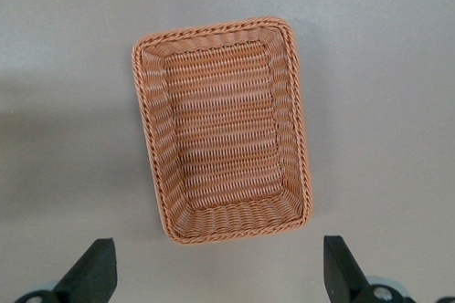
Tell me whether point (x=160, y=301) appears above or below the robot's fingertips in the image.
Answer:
below
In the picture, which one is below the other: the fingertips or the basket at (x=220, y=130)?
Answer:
the fingertips
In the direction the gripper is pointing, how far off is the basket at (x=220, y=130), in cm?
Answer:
43.8
